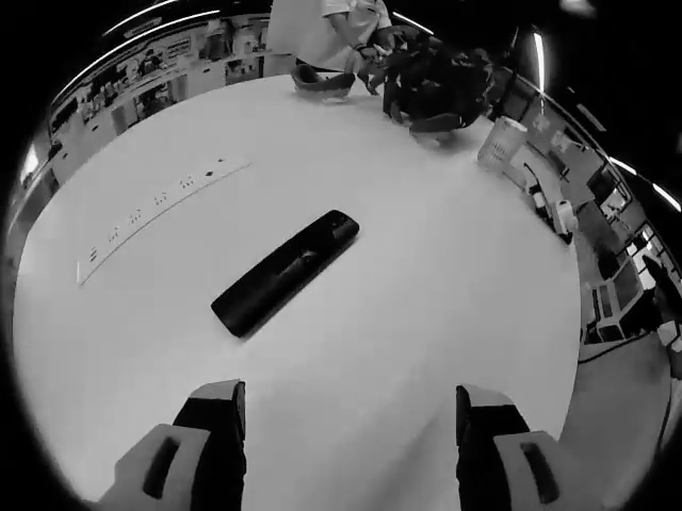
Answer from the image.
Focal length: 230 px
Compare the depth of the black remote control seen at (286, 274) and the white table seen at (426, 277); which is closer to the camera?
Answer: the black remote control
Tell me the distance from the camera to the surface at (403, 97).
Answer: 0.381 m
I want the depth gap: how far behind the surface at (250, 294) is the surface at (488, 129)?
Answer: 0.610 m
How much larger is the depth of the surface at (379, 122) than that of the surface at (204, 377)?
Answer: 0.279 m
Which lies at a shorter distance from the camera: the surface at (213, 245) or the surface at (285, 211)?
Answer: the surface at (213, 245)
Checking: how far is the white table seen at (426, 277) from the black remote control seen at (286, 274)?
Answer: 0.135 m
